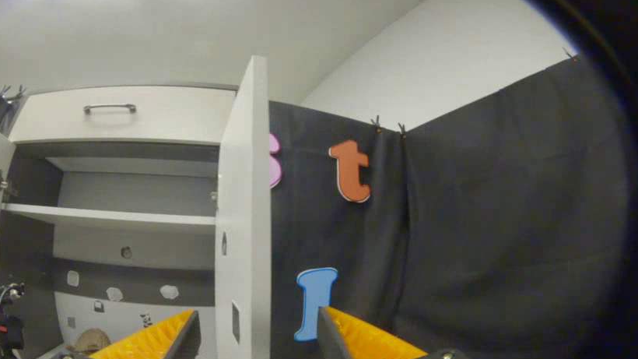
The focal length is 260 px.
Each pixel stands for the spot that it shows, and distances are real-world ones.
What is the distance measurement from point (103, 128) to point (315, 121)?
81.7 cm

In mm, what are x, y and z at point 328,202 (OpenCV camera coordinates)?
(35, 91, 872)

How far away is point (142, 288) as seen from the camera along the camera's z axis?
0.467 meters

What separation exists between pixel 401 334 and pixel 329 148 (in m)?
0.886

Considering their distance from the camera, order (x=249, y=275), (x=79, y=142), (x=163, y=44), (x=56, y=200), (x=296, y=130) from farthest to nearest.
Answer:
(x=163, y=44) → (x=296, y=130) → (x=56, y=200) → (x=79, y=142) → (x=249, y=275)

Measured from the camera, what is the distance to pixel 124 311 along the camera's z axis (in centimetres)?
41.4

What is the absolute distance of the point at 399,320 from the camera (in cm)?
82.2

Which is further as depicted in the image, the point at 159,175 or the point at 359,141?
the point at 359,141

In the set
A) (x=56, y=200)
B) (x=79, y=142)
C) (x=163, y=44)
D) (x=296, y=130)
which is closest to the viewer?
(x=79, y=142)

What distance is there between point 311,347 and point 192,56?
2742 millimetres

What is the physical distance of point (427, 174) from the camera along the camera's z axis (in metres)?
1.024

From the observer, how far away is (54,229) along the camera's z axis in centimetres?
38.4

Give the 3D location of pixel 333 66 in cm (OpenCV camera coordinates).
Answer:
(23.7, -146.1, 262.6)

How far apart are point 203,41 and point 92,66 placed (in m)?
1.219

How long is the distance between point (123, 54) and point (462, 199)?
287.8cm

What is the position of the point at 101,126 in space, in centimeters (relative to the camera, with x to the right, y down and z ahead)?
(-39.9, -13.4, 33.5)

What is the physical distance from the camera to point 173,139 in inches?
15.63

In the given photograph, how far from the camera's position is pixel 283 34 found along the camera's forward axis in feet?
6.768

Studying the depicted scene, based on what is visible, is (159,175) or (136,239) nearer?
(136,239)

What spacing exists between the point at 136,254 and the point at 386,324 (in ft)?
3.056

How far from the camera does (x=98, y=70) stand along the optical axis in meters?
1.612

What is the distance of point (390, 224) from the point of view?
944 millimetres
